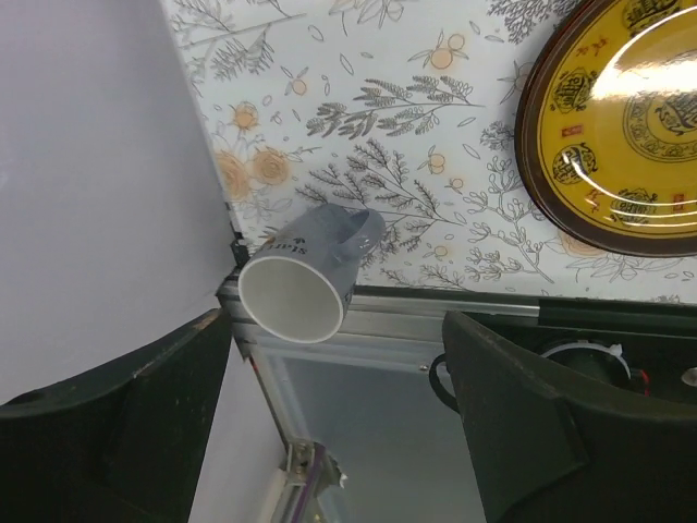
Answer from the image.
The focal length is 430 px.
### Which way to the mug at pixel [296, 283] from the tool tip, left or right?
left

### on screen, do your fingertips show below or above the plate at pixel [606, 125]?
below

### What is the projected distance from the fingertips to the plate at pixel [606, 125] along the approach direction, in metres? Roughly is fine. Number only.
0.12

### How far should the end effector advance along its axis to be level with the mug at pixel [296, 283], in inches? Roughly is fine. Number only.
3

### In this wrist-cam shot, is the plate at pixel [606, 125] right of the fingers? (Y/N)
Y

